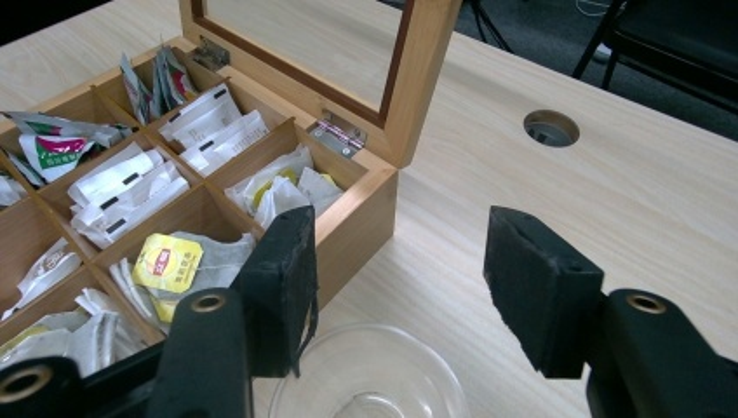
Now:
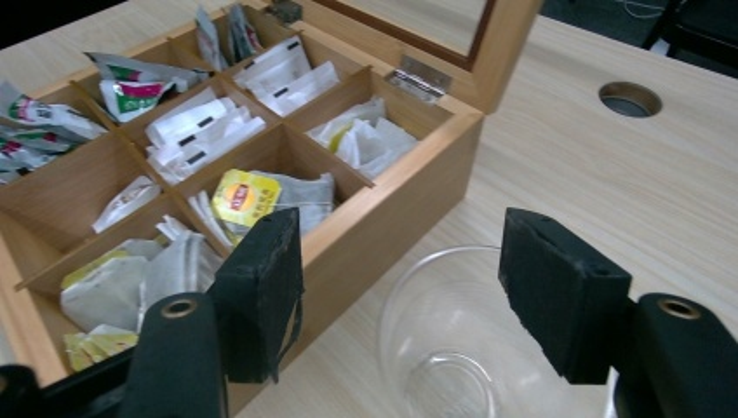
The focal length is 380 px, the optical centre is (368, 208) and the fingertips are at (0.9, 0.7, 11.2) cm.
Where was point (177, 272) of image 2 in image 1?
[90, 355]
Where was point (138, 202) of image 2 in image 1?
[59, 271]
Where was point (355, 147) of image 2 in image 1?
[273, 208]
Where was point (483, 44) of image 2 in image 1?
[391, 103]
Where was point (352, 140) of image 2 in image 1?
[270, 201]
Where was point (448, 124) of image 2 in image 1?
[363, 180]
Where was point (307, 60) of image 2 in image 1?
[236, 106]
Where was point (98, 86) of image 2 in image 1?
[17, 141]
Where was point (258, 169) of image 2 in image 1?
[182, 230]
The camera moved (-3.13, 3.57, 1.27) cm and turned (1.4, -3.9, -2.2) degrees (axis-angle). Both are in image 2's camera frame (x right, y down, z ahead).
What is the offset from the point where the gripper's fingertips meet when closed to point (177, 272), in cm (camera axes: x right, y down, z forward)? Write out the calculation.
Same point in image 1: (90, 355)
Lens distortion: small
Without the rotation = (90, 355) rotated by (-1.4, 3.9, 2.2) degrees = (120, 349)
Shift in y = 349 - 272 = 77 px
Pixels from centre = 349 - 208 = 141 px
Depth = (focal length * move down - pixels from centre * move ahead) / shift = (380 * 3.57 - 141 * 1.27) / 77 = (1356.6 - 179.07) / 77 = 1177.53 / 77 = 15.3 cm
Right of the camera = (x - centre x) * depth / focal length = (177 - 368) * 15.3 / 380 = -7.7 cm
Down from the camera = (y - centre y) * depth / focal length = (272 - 208) * 15.3 / 380 = 2.6 cm
Offset = (right, down, depth) - fingertips = (-7.7, 2.6, 15.3) - (0.9, 0.7, 11.2) = (-8.6, 1.9, 4.1) cm
Between the fingers? no
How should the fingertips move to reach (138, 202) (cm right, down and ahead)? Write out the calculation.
Same point in image 1: (59, 271)
Lens distortion: small
Without the rotation = (59, 271) rotated by (-1.4, 3.9, 2.2) degrees = (96, 266)
Shift in y = 266 - 202 = 64 px
Pixels from centre = 266 - 208 = 58 px
Depth = (focal length * move down - pixels from centre * move ahead) / shift = (380 * 3.57 - 58 * 1.27) / 64 = (1356.6 - 73.66) / 64 = 1282.94 / 64 = 20.0 cm
Right of the camera = (x - centre x) * depth / focal length = (138 - 368) * 20.0 / 380 = -12.1 cm
Down from the camera = (y - centre y) * depth / focal length = (202 - 208) * 20.0 / 380 = -0.3 cm
Offset = (right, down, depth) - fingertips = (-12.1, -0.3, 20.0) - (0.9, 0.7, 11.2) = (-13.0, -1.0, 8.8) cm
Between the fingers? no
